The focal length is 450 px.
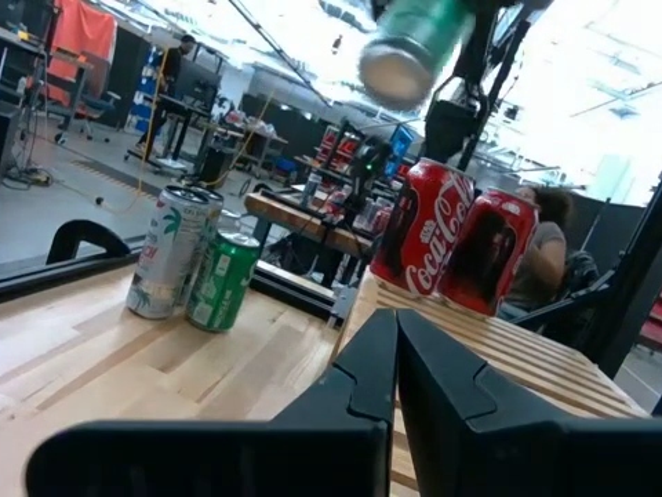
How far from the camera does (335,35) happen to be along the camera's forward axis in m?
5.26

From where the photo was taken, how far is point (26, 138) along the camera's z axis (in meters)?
4.58

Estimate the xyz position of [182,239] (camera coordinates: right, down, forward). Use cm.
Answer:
(-17.5, -1.0, 54.0)

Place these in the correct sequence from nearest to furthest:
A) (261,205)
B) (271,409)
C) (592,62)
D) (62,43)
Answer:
(271,409) → (261,205) → (592,62) → (62,43)

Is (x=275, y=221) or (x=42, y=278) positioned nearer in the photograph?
(x=42, y=278)

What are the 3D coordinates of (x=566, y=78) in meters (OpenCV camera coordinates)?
(2.482, -1.797, 4.555)

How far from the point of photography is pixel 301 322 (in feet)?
2.43

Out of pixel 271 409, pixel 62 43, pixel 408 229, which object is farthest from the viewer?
pixel 62 43

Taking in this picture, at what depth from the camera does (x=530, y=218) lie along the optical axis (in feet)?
1.38

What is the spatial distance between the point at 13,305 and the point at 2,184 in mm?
3810

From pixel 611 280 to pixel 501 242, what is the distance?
421mm

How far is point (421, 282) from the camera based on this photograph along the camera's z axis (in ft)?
1.44

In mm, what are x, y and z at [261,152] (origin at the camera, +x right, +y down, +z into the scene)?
(-828, -1152, 5447)

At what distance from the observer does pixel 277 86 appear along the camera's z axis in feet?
18.29

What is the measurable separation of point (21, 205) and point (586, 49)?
5.25 meters

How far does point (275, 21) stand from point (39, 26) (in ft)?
7.81

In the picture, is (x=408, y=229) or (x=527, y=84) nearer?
(x=408, y=229)

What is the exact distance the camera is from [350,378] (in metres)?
0.07

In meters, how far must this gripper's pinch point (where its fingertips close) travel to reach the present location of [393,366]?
0.04

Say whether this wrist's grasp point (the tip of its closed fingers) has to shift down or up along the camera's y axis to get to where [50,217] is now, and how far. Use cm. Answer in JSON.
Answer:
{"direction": "up", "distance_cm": 24.3}

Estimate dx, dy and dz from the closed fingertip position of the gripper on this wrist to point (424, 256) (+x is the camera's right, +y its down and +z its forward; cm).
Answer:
(7.4, -1.3, 32.3)

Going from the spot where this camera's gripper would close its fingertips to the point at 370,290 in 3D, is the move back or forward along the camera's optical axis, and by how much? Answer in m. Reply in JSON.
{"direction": "forward", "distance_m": 0.294}

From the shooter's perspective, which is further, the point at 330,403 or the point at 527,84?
the point at 527,84

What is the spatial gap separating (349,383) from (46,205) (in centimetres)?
407.9

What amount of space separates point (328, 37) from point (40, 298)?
5.44 meters

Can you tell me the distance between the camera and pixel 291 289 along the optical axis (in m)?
0.84

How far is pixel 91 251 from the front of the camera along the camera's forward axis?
67.5 cm
